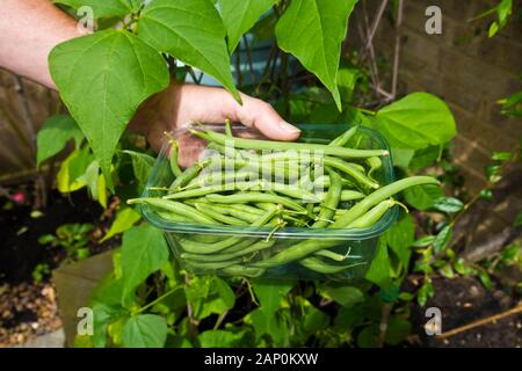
range to the clear plastic container ... 56 cm
estimated depth of the green bean @ (x=290, y=146) ... 62 cm
the large leaf @ (x=106, y=85) vs the spot at pixel (x=429, y=109) closest ... the large leaf @ (x=106, y=85)
the clear plastic container @ (x=283, y=235) distance from the large leaf @ (x=106, y=85) ... 16 cm
the green bean @ (x=290, y=146)–the spot at pixel (x=276, y=210) distance ... 7 cm
the spot at pixel (x=369, y=212) depth from viewpoint ... 57 cm
